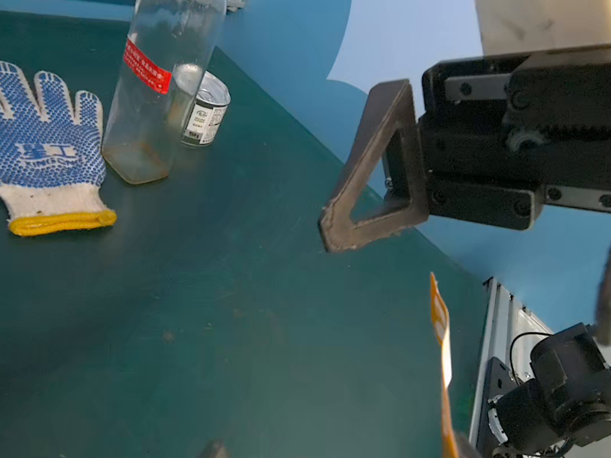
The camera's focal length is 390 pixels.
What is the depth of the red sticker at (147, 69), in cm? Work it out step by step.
True span ≈ 4.7 cm
Edges: (124, 50), (169, 87)
Span in the image = sqrt((169 - 124)^2 + (87 - 50)^2) = 58 px
Depth = focal length * true span / span in the image = 390 * 4.7 / 58 = 31.6 cm
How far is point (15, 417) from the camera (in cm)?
22.6
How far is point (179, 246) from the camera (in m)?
0.37
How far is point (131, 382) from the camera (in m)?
0.27
